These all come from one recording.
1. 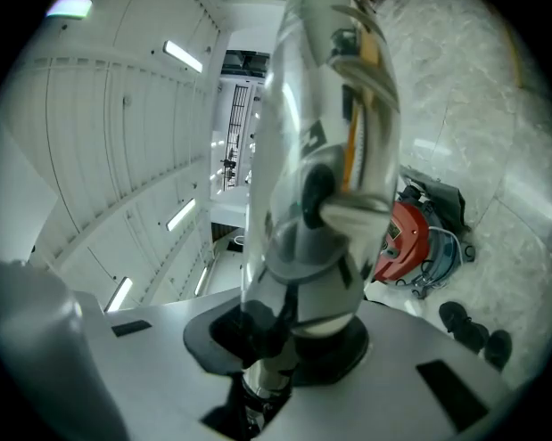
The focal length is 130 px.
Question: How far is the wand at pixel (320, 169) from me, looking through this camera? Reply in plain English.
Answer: Depth: 0.05m.

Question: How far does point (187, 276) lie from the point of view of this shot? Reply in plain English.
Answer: Close to 4.02m.

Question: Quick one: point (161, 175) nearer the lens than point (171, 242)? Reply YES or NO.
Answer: YES

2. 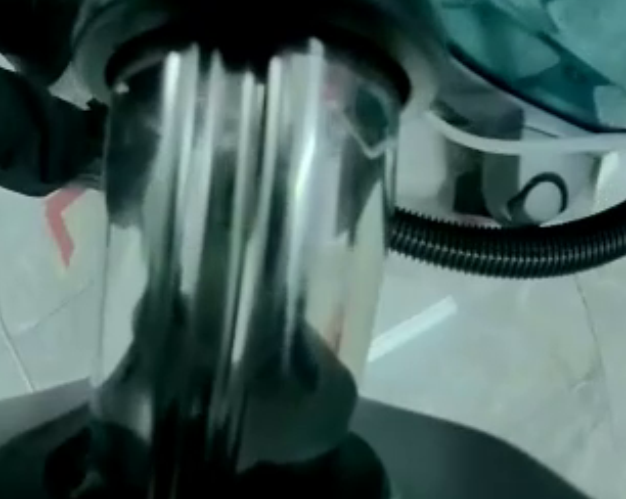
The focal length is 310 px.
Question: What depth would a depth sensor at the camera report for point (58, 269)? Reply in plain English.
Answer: Depth: 0.33m.

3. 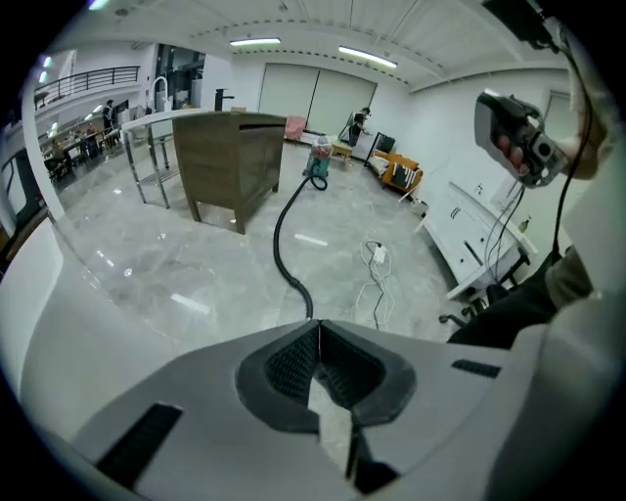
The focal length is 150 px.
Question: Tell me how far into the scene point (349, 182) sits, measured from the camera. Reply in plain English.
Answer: Estimated at 2.38m.

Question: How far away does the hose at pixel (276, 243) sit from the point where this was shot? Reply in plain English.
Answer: It's about 0.97m away.

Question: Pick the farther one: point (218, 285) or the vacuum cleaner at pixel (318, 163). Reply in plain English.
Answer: The vacuum cleaner at pixel (318, 163) sits farther back.

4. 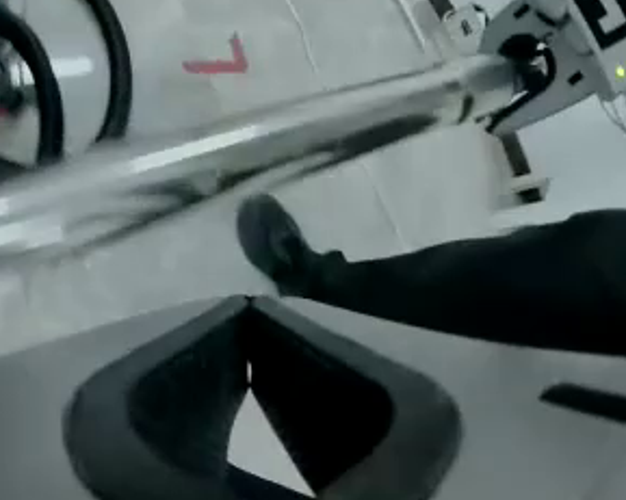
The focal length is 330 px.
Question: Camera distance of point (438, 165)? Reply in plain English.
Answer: I'd say 1.05m.

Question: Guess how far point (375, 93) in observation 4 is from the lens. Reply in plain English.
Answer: 0.18m from the camera.

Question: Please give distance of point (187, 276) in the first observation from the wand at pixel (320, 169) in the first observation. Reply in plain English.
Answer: Somewhere around 5.39m.

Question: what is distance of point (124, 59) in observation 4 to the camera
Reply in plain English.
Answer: 0.40m or so.

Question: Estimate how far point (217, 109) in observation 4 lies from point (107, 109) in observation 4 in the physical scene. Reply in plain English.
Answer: They're about 0.21m apart.

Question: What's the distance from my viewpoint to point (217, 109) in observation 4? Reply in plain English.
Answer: 0.55m from the camera.

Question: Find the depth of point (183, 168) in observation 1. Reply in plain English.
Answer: Estimated at 2.61m.

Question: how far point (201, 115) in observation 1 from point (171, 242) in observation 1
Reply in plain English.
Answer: About 3.41m.

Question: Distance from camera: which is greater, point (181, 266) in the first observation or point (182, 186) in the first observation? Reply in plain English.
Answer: Looks like point (181, 266) in the first observation.

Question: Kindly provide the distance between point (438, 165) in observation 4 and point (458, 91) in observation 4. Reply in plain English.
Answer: I'd say 0.90m.

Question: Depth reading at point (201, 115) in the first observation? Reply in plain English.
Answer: Around 2.75m.

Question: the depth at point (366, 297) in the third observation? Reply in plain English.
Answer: Looks like 0.84m.

